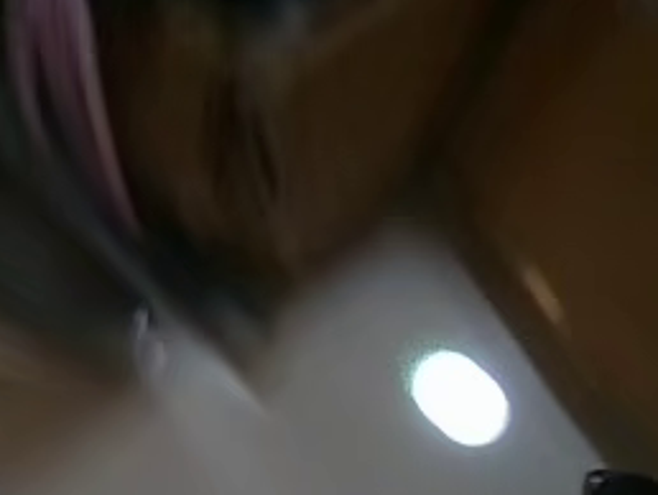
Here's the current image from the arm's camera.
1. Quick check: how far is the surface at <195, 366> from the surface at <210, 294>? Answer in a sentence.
I'd say 0.059 m.
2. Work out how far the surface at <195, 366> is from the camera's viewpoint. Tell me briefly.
About 0.790 m from the camera.
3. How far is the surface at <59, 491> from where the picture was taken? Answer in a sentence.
I'd say 0.762 m.
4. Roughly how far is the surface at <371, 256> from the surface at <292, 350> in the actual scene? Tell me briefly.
Somewhere around 0.097 m.
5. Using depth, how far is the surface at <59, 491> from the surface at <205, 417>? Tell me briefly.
Roughly 0.126 m in a straight line.
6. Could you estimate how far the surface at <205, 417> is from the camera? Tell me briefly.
Roughly 0.776 m from the viewpoint.
